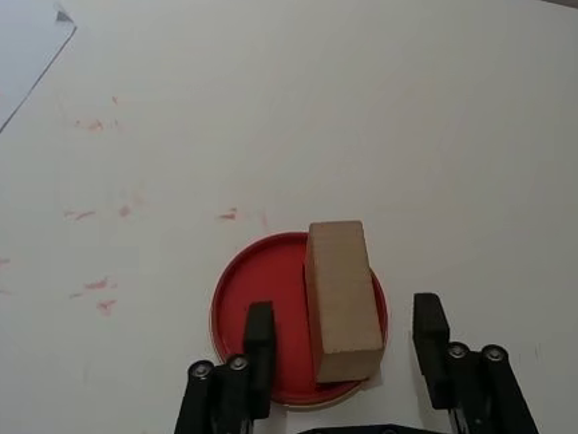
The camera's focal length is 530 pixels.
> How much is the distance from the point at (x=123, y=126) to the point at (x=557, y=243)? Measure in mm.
208 mm
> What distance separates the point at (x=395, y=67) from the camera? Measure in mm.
288 mm
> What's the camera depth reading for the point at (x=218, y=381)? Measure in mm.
152 mm
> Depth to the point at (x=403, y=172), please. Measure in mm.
247 mm
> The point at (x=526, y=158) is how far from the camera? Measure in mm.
256 mm
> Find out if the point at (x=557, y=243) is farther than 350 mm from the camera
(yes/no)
no
